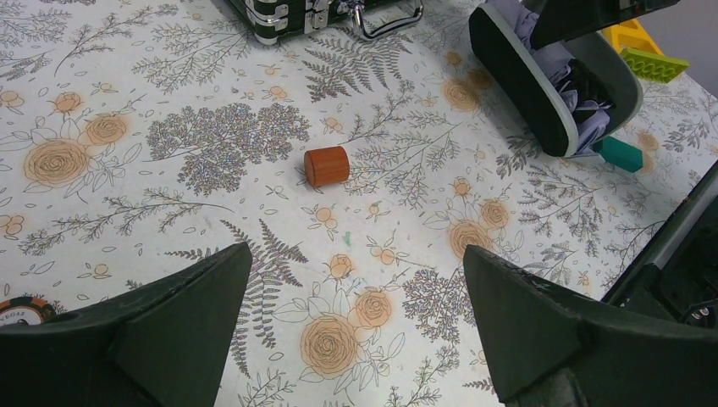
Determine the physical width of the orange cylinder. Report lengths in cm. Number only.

3.5

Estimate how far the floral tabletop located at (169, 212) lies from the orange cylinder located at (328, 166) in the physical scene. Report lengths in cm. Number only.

12.1

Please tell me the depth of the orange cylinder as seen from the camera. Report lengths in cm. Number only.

28.2

